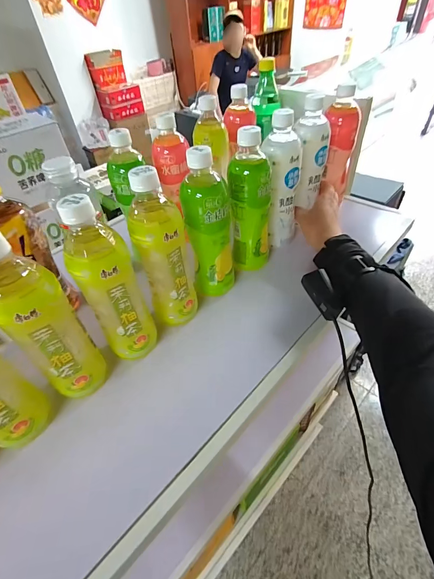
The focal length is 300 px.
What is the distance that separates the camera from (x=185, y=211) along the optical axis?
0.392 metres

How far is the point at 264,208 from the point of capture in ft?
1.444

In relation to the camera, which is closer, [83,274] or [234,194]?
[83,274]

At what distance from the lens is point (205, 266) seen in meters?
0.441

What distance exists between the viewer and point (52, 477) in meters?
0.383

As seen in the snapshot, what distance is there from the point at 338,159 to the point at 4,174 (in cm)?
98.4

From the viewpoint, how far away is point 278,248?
1.792 feet

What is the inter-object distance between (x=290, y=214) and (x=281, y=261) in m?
0.092

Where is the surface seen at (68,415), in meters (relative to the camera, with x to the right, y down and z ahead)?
(-0.202, 0.171, 0.407)

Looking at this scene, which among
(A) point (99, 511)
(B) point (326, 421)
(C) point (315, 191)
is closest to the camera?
(A) point (99, 511)

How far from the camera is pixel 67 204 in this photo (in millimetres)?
276

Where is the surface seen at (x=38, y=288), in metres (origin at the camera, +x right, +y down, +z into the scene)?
(-0.160, -0.001, 0.269)

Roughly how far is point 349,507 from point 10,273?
4.982ft

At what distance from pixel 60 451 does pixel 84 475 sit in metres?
0.050

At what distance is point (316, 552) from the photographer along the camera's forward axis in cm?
114.6

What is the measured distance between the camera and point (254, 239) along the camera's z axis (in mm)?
472

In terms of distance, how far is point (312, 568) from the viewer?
43.77 inches

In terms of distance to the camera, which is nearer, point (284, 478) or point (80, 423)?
point (80, 423)

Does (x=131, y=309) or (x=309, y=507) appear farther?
(x=309, y=507)

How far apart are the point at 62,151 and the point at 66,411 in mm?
963

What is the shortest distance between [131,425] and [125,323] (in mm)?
204

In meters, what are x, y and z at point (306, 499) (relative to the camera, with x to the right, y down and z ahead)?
(0.377, 0.886, 1.263)

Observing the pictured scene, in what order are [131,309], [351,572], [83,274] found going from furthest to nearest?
[351,572] > [131,309] > [83,274]
